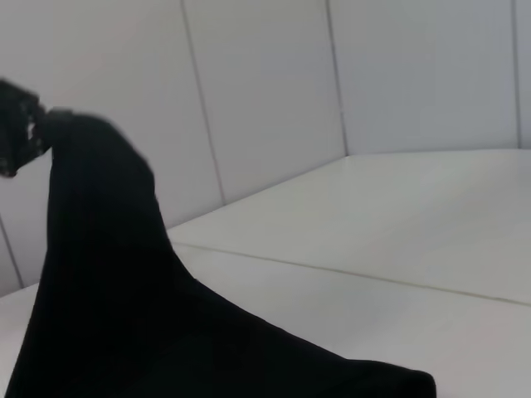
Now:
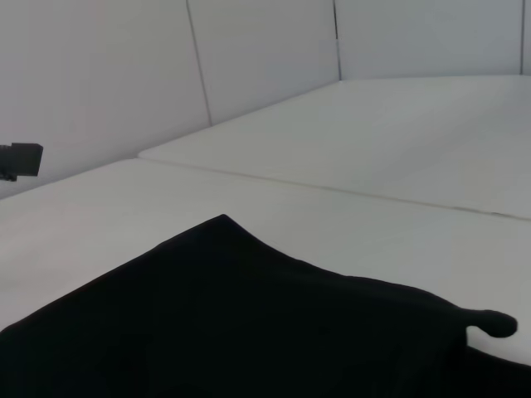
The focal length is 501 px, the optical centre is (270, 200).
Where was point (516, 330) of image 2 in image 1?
out of view
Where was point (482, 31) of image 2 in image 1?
[478, 108]
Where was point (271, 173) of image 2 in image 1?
[281, 254]
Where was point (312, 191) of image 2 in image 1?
[319, 273]
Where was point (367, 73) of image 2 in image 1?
[372, 147]
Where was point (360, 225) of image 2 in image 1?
[364, 309]
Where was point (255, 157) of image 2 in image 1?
[265, 237]
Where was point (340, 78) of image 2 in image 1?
[347, 153]
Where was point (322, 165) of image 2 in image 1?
[328, 245]
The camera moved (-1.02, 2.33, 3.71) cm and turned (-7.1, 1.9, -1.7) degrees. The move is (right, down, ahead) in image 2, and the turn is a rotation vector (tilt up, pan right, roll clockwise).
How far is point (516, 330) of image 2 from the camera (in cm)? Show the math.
Match in image 1: out of view, so can't triangulate
Estimated depth ≈ 28.4 cm
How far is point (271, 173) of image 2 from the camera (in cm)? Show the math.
Match in image 1: (281, 254)
Lens distortion: small
Without the rotation = (281, 254) rotated by (7.1, -1.9, 1.7) degrees = (264, 192)
Disparity in y = 192 - 173 = 19 px
Pixels from centre = 192 - 200 = -8 px
Depth = (focal length * move down - pixels from centre * move ahead) / disparity = (501 * 2.33 - (-8) * 3.71) / 19 = (1167.33 - (-29.68)) / 19 = 1197.01 / 19 = 63.0 cm
